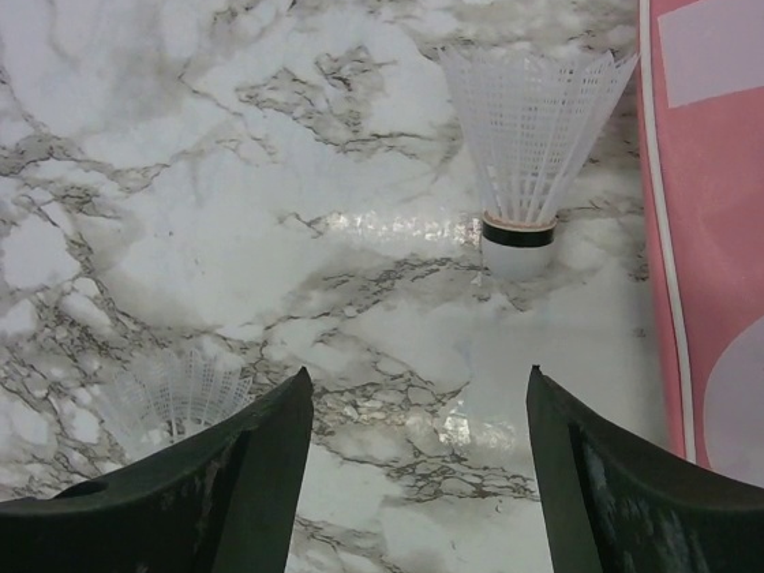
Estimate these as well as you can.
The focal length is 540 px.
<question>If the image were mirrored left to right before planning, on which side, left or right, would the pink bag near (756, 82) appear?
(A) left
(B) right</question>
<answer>(A)</answer>
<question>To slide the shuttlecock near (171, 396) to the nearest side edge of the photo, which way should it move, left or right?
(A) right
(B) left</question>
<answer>(B)</answer>
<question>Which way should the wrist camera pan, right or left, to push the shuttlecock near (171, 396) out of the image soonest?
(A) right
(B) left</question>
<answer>(A)</answer>
